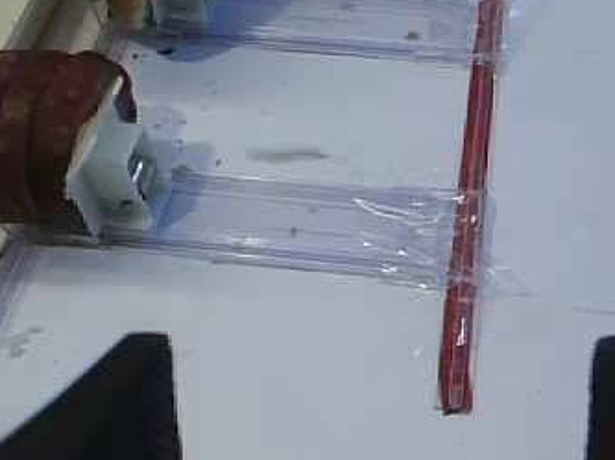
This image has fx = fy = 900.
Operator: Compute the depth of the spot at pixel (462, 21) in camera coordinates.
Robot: 39.4 cm
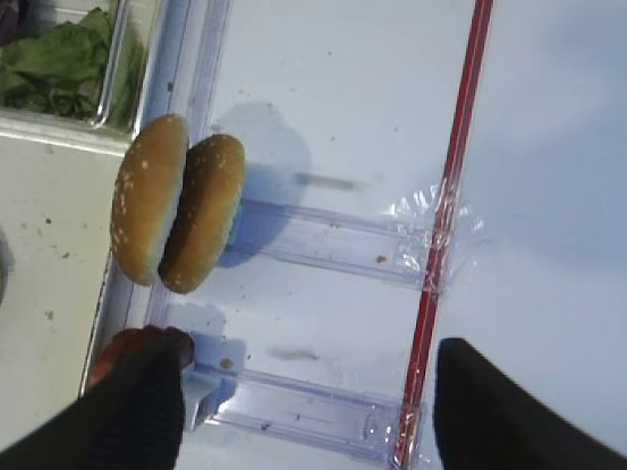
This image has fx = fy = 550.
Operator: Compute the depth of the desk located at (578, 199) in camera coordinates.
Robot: 32.9 cm
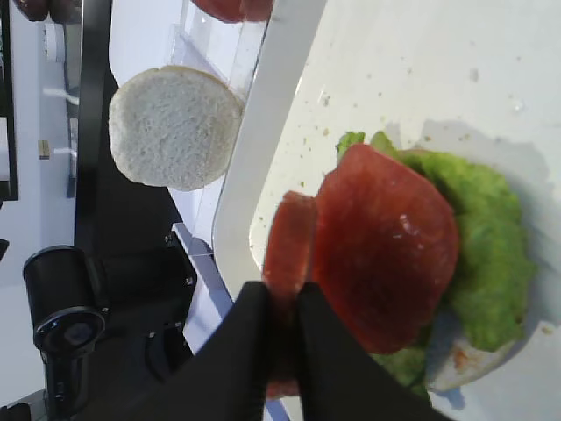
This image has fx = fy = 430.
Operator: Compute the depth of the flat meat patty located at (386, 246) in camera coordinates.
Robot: 14.0 cm
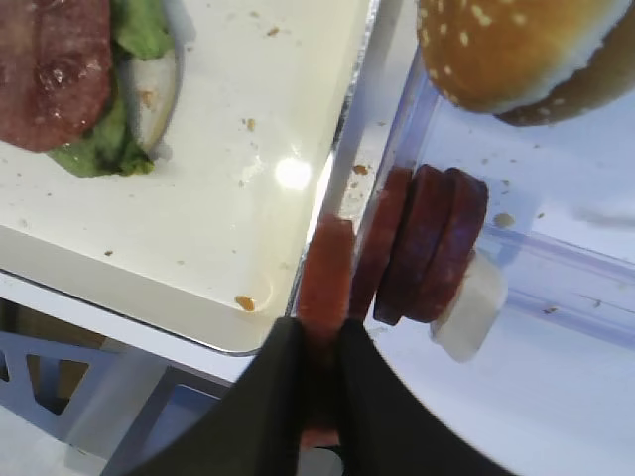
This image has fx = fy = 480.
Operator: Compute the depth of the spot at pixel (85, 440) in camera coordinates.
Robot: 49.5 cm
